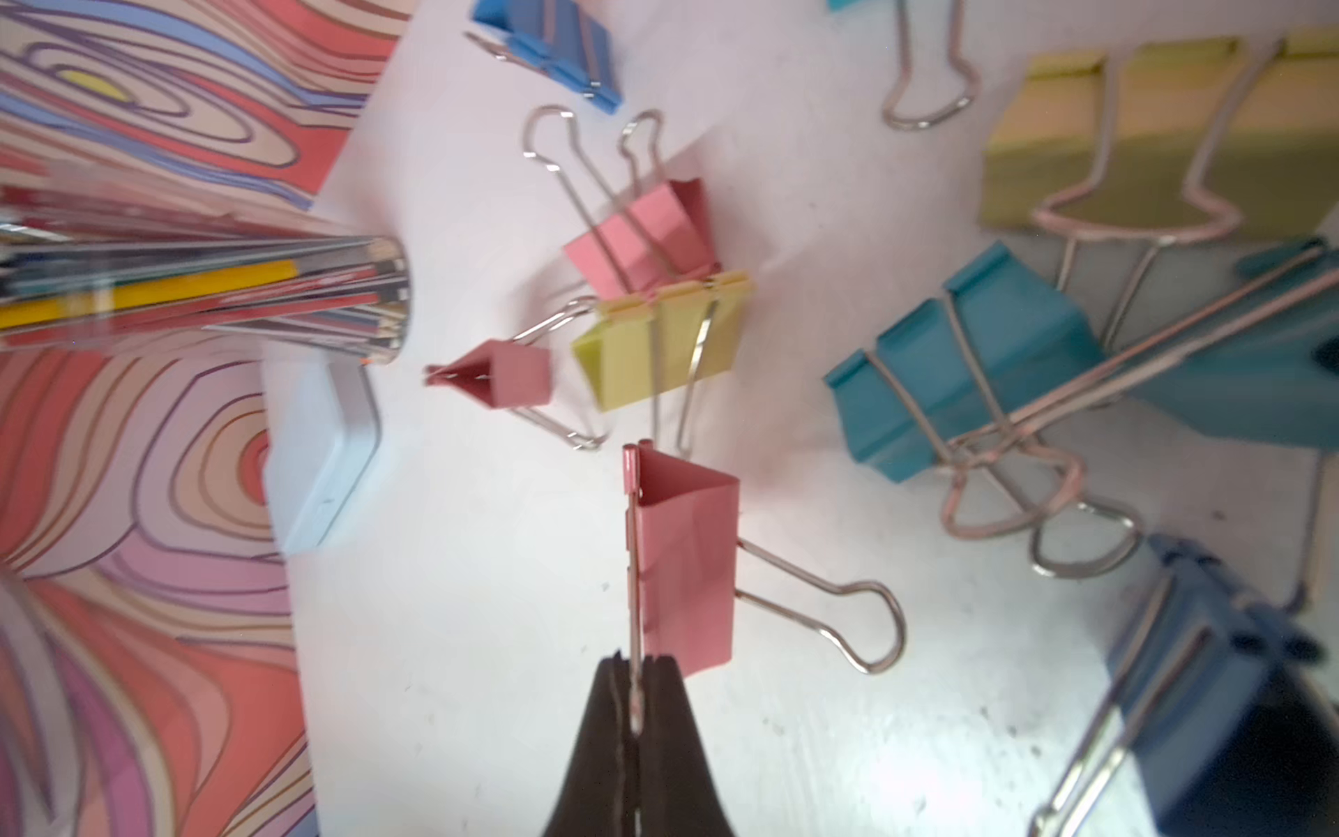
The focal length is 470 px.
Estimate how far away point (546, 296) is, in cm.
22.0
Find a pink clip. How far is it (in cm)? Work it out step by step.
Location: (504, 376)
Endpoints: (425, 374), (550, 374)
Size in the image = 550 - 425 = 125 px
True size ≈ 5.1 cm
Depth = focal length × true size / size in the image = 470 × 5.1 / 125 = 19.2 cm
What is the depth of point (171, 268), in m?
0.23
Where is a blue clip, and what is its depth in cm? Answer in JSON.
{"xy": [555, 36], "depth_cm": 16.5}
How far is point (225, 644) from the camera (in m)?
0.50
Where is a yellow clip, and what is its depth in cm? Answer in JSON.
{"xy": [611, 350], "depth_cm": 13.1}
